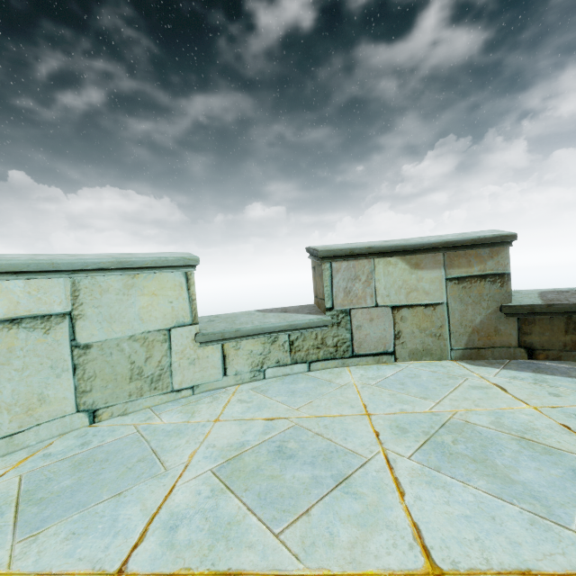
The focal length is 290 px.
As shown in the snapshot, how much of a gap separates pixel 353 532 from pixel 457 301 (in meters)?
2.86

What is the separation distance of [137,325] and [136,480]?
136 centimetres

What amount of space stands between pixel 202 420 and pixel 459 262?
3195 millimetres

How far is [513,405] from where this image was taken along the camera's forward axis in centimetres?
225

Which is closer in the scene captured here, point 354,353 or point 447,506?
point 447,506

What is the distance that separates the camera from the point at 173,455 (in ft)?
6.37

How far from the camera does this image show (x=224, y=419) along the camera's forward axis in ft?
7.86

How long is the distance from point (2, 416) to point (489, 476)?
3.21 metres

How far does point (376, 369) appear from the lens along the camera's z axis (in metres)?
3.32

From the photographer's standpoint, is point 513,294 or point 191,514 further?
point 513,294

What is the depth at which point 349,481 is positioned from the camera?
61.7 inches

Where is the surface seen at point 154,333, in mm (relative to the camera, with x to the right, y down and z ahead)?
(-1292, 440, 2785)

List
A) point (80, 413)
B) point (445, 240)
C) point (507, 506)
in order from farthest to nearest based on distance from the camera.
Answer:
point (445, 240) → point (80, 413) → point (507, 506)

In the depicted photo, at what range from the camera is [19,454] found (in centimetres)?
212

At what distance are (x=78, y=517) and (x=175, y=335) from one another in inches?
62.5

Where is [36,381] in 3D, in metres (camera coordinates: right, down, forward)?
(-1.97, 0.73, 2.25)

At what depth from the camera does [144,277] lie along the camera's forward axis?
2.75m

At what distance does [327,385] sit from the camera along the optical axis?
9.70ft

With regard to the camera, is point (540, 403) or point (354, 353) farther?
point (354, 353)

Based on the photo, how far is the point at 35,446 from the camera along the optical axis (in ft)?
7.23

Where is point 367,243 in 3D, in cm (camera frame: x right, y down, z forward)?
(103, -57, 371)

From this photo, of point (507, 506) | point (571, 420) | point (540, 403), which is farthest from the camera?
point (540, 403)

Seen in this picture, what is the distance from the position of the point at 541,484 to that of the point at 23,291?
11.6ft
